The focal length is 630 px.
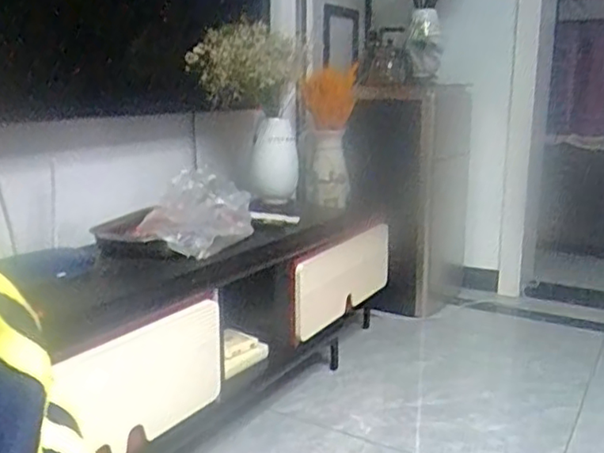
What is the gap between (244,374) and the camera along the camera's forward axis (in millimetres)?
1584

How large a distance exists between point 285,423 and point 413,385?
1.329 feet

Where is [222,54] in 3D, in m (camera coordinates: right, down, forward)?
(-0.186, -0.404, 1.490)

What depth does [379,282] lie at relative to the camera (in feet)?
6.374

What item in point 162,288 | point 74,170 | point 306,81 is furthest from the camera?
point 306,81

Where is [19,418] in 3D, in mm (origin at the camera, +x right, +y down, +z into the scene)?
(-94, 64, 210)

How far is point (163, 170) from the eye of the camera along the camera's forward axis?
4.708 ft

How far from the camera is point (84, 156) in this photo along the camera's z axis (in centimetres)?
149.8

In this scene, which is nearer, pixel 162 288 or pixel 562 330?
pixel 162 288

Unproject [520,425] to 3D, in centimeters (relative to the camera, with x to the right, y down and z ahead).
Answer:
(53.7, 48.9, 156.0)

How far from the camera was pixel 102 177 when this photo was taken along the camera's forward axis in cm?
149.7

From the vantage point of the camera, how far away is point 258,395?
1.622 metres

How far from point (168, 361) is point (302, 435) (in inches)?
16.38

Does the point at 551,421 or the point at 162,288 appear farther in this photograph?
the point at 551,421

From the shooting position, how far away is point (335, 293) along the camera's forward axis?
1717mm

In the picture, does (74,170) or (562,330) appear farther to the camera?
(562,330)

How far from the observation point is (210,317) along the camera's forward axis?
1.277 metres

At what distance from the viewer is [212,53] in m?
1.493

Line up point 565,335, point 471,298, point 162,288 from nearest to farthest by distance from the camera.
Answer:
1. point 162,288
2. point 565,335
3. point 471,298

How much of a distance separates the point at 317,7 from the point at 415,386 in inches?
51.10

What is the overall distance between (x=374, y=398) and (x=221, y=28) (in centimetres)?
101.7

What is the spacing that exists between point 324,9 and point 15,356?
2161mm

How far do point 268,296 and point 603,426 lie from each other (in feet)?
2.915
